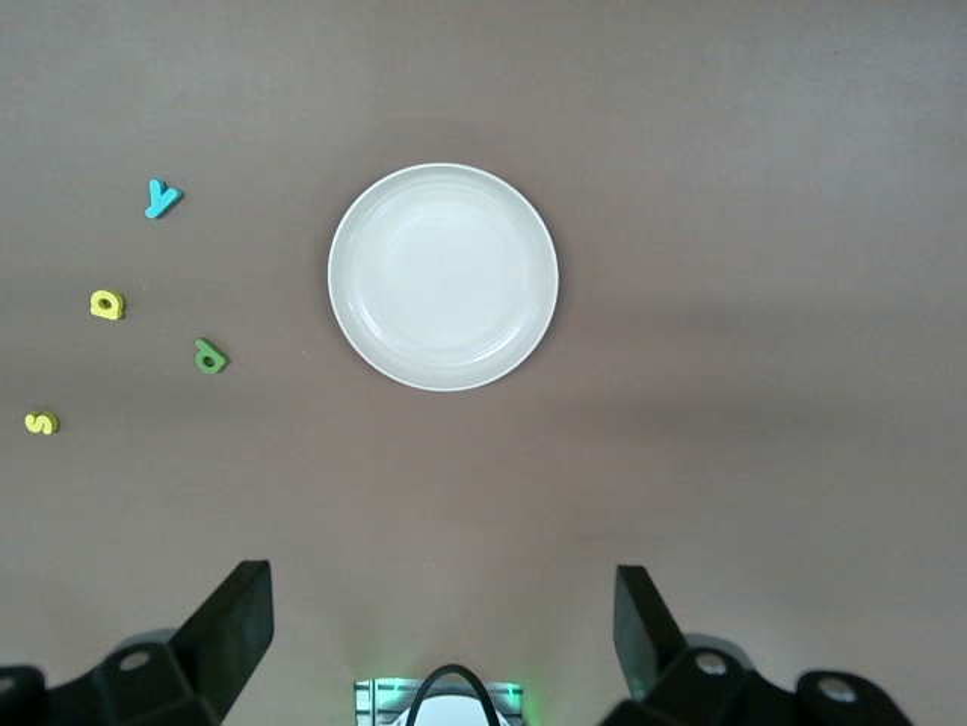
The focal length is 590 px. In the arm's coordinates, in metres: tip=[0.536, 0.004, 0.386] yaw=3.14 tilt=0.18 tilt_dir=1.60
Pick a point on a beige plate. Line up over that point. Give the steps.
Beige plate: at (443, 276)
Spot straight below the gripper: (467, 307)
Error right in the picture ~ -0.020 m
Error up in the picture ~ 0.029 m
Picture right, in the arm's axes = (cos(yaw), sin(yaw)) = (cos(3.14), sin(3.14)) = (-1.000, 0.002)
Picture up, in the arm's axes = (-sin(yaw), cos(yaw)) = (-0.002, -1.000)
Move = error right * picture right + error up * picture up = -0.020 * (-1.000, 0.002) + 0.029 * (-0.002, -1.000) = (0.020, -0.029) m
New position = tip + move = (0.536, 0.004) + (0.020, -0.029) = (0.556, -0.025) m
Distance to move = sqrt(0.020**2 + (-0.029)**2) = 0.035 m
Lined up to begin with (within 0.02 m)? 0.035 >= 0.02, so no
